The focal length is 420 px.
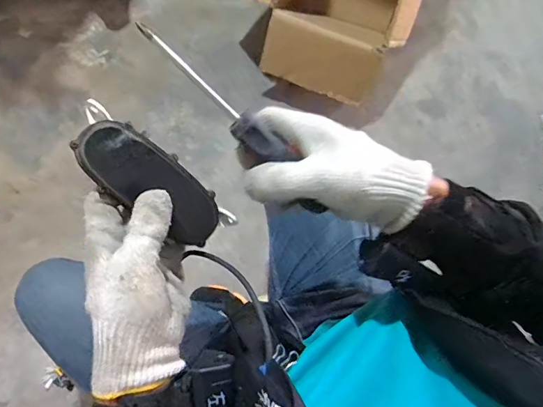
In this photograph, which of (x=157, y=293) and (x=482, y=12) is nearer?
(x=157, y=293)

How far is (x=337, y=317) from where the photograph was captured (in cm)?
43.2

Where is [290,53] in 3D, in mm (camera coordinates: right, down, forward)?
(47, -381, 1070)

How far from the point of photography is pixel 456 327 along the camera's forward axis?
0.362 metres

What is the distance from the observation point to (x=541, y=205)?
110.5 centimetres

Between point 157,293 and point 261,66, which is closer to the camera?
point 157,293

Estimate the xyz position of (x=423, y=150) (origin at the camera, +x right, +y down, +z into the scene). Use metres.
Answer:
(0.412, -0.145, 1.148)

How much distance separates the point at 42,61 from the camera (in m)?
1.195

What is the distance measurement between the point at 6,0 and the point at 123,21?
327 millimetres

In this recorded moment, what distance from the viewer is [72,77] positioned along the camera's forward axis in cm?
111.7

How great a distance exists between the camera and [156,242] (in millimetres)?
321

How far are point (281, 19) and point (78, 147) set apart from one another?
2.687 ft

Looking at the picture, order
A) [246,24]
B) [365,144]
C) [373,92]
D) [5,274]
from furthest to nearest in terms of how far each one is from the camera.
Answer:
[246,24], [373,92], [5,274], [365,144]

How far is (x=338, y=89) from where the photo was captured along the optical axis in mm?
1092

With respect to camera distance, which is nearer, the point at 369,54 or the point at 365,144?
the point at 365,144

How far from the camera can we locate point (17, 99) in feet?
3.791

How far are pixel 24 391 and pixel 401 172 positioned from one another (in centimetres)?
97.9

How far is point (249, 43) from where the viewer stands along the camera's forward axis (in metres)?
1.219

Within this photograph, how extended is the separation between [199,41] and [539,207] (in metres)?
1.042

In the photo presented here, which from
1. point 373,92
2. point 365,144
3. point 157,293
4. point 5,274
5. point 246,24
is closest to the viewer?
point 157,293

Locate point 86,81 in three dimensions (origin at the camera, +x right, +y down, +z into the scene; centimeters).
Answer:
(-49.6, -32.6, 112.8)

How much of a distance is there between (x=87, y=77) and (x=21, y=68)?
21.9cm
